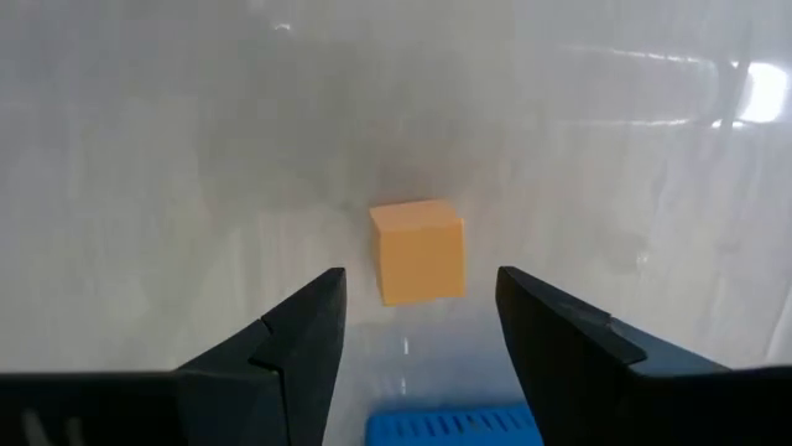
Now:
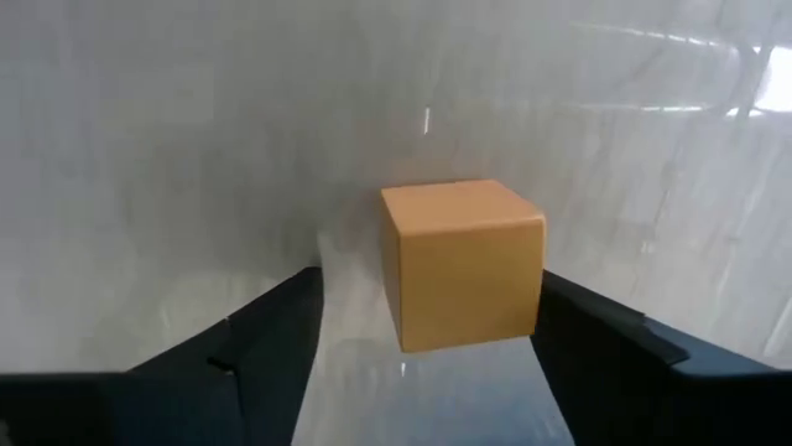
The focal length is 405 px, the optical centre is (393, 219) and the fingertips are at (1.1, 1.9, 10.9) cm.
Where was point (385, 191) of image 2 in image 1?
[372, 209]
